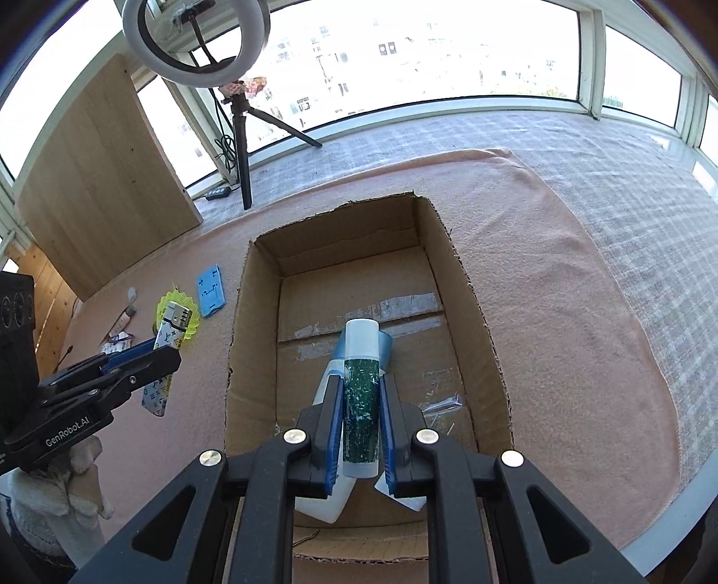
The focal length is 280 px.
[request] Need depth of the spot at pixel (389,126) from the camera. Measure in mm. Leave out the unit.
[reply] 447
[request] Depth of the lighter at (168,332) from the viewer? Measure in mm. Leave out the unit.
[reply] 149
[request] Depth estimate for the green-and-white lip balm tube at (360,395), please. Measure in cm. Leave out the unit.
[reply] 10.8
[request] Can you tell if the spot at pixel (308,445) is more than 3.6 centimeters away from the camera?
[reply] Yes.
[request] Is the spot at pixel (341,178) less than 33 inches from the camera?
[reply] Yes.
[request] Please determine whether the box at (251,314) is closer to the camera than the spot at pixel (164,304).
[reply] Yes.
